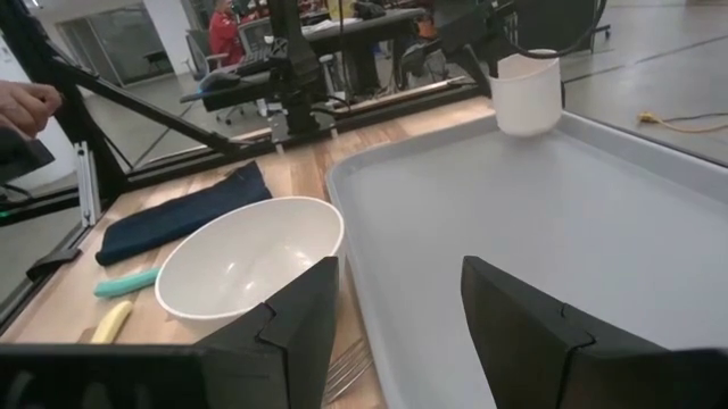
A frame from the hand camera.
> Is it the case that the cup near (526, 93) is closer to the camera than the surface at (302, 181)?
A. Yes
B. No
A. Yes
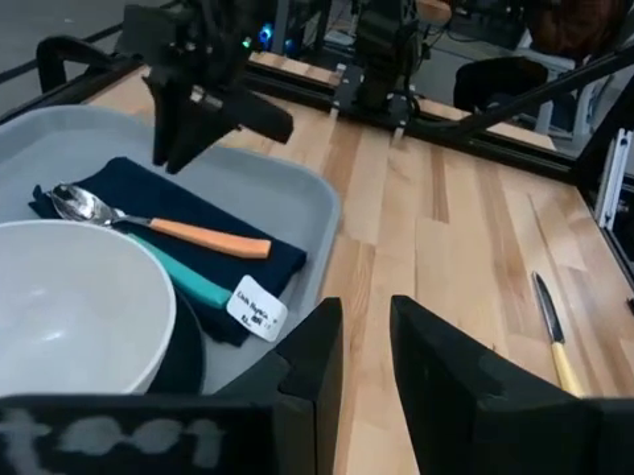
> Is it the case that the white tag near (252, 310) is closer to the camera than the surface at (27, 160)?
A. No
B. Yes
B. Yes
